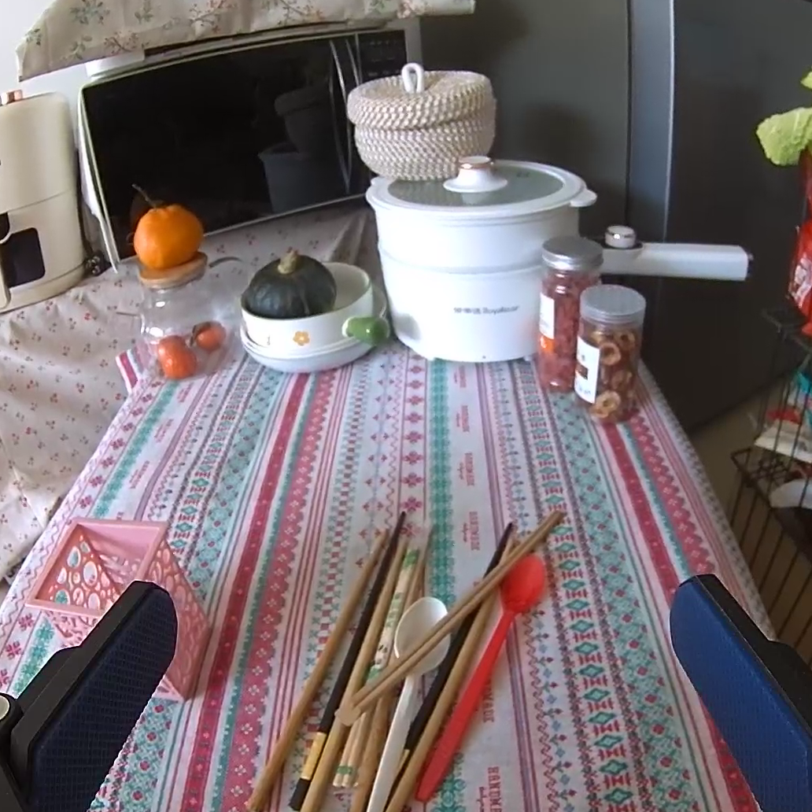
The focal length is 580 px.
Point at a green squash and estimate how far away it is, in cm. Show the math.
Location: (307, 309)
Opposite edges: (248, 284), (335, 284)
Size in the image = 335 - 248 = 87 px
Actual size ≈ 10.1 cm
Depth = focal length · actual size / size in the image = 580 · 10.1 / 87 = 67.3 cm
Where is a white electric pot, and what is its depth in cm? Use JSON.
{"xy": [464, 270], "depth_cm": 56.6}
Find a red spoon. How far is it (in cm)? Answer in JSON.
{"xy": [488, 655], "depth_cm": 34.6}
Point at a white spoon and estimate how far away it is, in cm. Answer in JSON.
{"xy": [409, 671], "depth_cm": 33.1}
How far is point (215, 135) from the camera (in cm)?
67.9
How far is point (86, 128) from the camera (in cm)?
57.7
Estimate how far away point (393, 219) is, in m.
0.577
